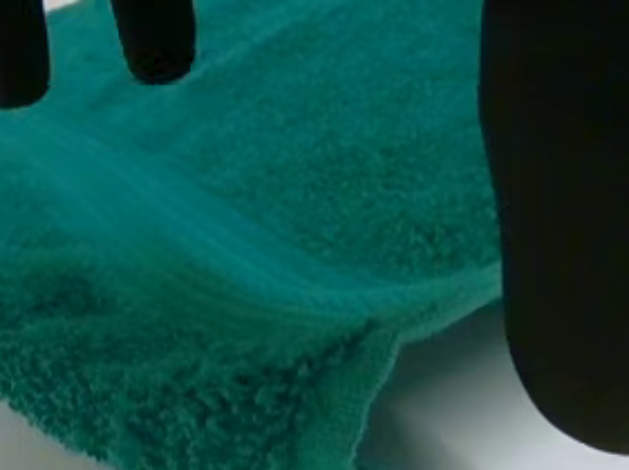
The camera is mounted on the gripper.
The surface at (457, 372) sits 173 mm from the camera.
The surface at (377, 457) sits 162 mm from the camera.
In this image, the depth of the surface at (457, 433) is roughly 162 mm.
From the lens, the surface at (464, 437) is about 161 mm away.
